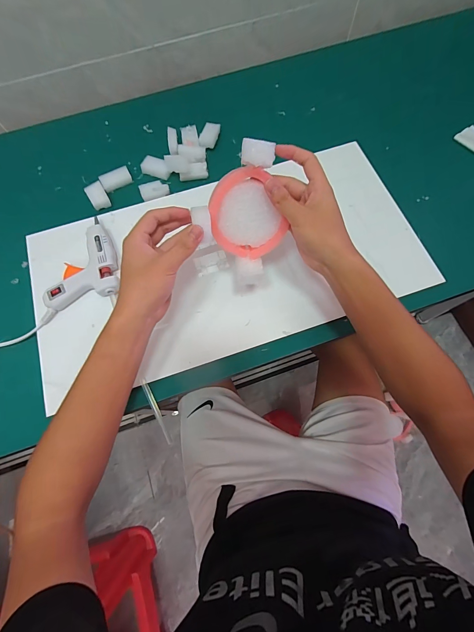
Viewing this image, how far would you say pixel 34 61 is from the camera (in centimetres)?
54.7

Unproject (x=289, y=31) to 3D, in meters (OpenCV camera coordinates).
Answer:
(0.112, -0.611, 0.633)

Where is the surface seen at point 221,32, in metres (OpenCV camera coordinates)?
(-0.031, -0.589, 0.611)

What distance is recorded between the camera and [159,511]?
41.55 inches

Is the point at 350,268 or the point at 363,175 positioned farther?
the point at 363,175

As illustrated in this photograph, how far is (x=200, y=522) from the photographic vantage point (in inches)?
20.04

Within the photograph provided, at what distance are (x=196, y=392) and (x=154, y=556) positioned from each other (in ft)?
2.570

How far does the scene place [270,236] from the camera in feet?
1.221

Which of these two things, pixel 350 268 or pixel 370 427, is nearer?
pixel 350 268

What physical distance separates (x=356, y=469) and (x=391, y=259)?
0.353 metres

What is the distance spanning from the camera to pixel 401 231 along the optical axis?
0.476 metres

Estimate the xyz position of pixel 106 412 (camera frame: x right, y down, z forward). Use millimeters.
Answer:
(-138, 102, 310)

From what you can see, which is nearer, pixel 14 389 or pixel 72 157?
pixel 14 389

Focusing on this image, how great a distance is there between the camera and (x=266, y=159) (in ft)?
0.997

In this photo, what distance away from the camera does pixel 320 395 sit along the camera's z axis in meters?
0.680

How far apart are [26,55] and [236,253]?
0.571m

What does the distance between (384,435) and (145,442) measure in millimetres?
877

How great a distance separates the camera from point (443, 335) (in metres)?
1.234

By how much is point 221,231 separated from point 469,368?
4.320ft

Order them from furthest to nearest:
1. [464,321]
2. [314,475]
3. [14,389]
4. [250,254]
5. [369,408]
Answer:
[464,321], [369,408], [314,475], [14,389], [250,254]

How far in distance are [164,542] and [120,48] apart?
1.395 m

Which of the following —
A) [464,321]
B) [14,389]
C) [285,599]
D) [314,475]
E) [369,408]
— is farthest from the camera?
[464,321]

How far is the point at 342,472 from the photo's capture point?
1.621 feet
